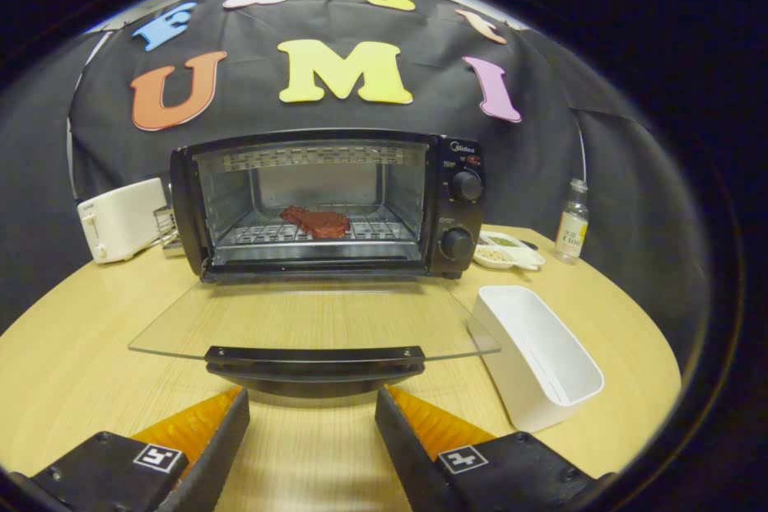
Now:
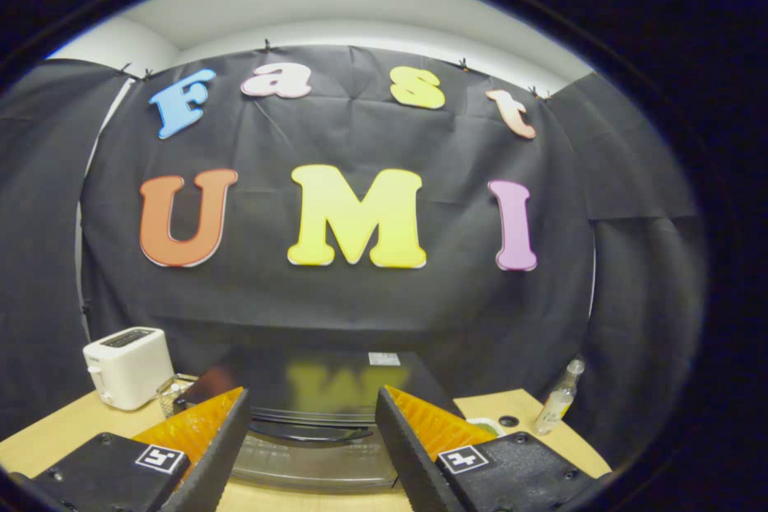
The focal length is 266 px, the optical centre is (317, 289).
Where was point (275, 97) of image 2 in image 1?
[256, 5]
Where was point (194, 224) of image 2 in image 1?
[186, 92]
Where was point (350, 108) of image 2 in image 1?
[327, 6]
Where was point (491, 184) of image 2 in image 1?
[465, 58]
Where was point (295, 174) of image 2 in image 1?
[281, 46]
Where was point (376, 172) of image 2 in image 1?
[356, 43]
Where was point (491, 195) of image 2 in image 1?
[467, 65]
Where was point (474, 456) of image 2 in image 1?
on the gripper
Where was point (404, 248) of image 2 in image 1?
[390, 88]
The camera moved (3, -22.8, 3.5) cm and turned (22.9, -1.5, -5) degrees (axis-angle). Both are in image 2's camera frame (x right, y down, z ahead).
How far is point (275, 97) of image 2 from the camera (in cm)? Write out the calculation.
Same point in image 1: (256, 5)
Lens distortion: too large to triangulate
Depth by eye: about 59.7 cm
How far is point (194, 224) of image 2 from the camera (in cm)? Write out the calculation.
Same point in image 1: (186, 92)
Lens distortion: too large to triangulate
Depth by eye: about 63.5 cm
